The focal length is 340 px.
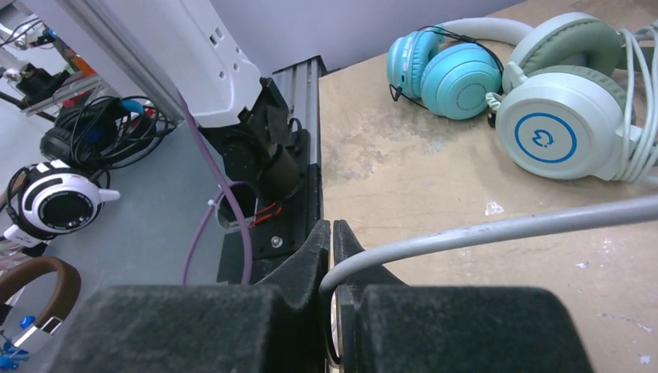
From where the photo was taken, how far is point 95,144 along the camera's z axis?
2.120 feet

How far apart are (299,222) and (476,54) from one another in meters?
0.269

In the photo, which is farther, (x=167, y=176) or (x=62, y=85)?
(x=62, y=85)

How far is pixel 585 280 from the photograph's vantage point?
26.6cm

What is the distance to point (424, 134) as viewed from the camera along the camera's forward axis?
1.385 ft

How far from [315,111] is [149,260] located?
323 mm

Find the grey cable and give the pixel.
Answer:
(505, 227)

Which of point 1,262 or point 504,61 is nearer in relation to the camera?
point 504,61

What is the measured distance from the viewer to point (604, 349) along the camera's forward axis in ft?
0.780

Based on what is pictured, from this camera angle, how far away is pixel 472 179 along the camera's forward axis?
358 millimetres

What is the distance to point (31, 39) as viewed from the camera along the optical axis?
1096 mm

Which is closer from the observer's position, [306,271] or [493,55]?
[306,271]

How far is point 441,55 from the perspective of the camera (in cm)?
37.6

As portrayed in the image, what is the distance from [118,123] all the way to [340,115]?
0.500 m

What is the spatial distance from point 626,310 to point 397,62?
0.332m

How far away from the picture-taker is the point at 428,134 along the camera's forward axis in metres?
0.419

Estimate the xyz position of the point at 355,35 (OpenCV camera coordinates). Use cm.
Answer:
(3.6, -27.6, 59.2)

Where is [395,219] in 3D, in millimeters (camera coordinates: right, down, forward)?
(65, 30, 365)
